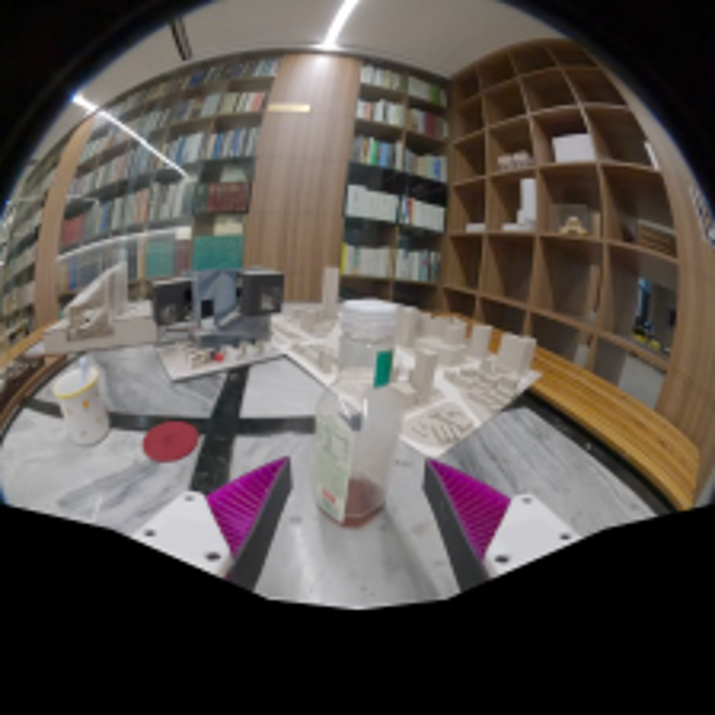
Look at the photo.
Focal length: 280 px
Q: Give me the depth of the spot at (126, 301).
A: Approximately 66.1cm.
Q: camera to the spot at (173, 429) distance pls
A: Its depth is about 33.6cm.
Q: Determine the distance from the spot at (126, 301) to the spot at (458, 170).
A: About 269.5cm apart.
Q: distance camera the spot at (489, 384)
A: I'd estimate 56.9cm.
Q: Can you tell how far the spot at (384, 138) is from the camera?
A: It's about 208.7cm away.
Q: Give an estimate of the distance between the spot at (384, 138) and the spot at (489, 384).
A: They're about 266.1cm apart.
